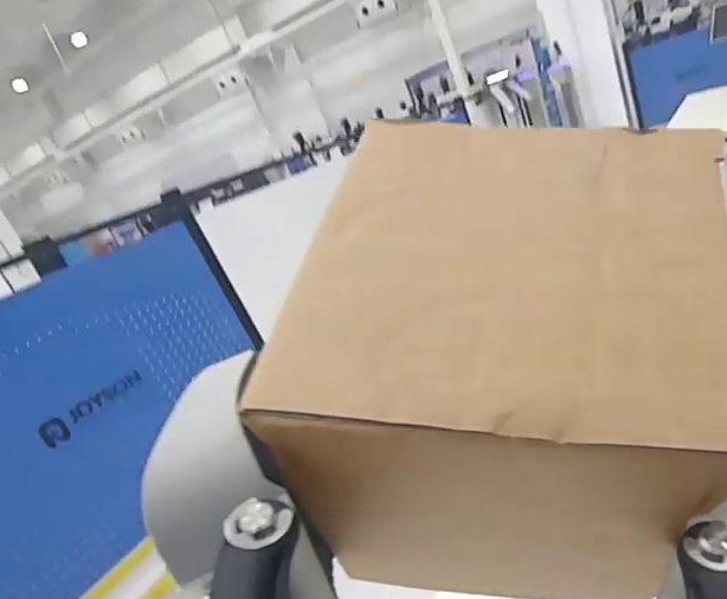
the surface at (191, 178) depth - 6338 millimetres
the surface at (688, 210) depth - 99 millimetres
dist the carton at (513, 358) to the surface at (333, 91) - 6085 millimetres
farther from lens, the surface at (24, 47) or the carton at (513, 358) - the surface at (24, 47)
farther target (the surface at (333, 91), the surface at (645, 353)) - the surface at (333, 91)
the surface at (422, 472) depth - 85 millimetres
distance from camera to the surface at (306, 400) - 83 millimetres
